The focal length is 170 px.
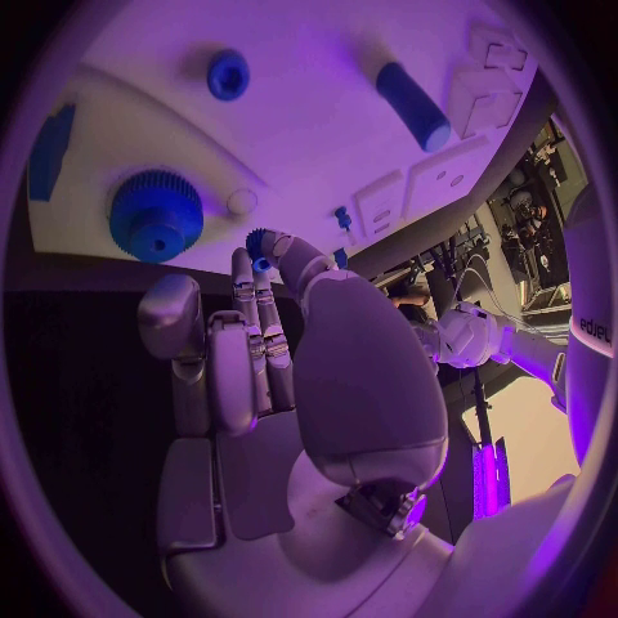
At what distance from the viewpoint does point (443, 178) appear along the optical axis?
14.7cm

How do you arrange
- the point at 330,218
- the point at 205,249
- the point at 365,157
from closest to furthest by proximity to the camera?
the point at 365,157 < the point at 205,249 < the point at 330,218

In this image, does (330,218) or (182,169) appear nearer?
(182,169)

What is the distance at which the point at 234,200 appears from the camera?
11.1cm

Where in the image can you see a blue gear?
[153,215]

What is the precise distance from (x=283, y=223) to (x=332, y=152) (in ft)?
0.26

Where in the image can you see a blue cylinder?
(412, 107)

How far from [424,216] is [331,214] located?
21.9 centimetres

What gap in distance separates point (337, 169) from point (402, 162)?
0.07 metres

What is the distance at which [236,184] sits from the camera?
0.327 feet

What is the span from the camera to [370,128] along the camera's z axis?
8.2 centimetres

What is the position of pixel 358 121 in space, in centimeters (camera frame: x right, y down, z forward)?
(3.2, -8.8, 7.6)

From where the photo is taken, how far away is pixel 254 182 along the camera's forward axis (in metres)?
0.10

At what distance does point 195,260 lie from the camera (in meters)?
0.15

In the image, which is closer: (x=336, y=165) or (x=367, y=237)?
(x=336, y=165)

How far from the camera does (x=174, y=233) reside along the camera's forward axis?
81 millimetres

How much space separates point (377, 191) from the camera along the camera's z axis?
0.15 m

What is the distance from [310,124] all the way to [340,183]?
0.237 ft

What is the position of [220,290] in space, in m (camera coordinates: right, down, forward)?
(-0.122, -0.022, 0.235)
